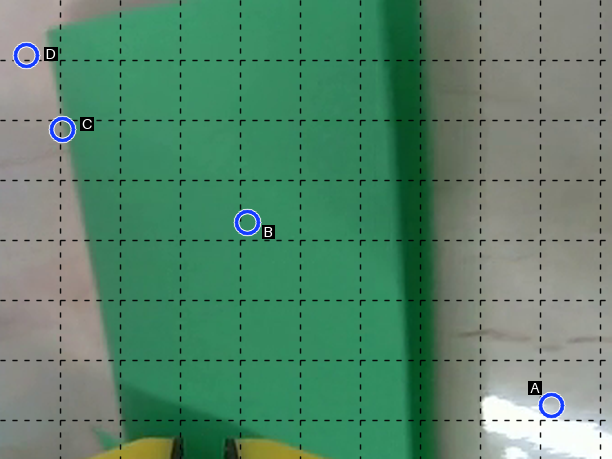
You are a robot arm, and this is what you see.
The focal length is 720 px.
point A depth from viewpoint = 12.8cm.
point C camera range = 18.3cm.
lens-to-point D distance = 18.4cm.
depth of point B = 14.5cm.
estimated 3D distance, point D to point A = 15.0cm.
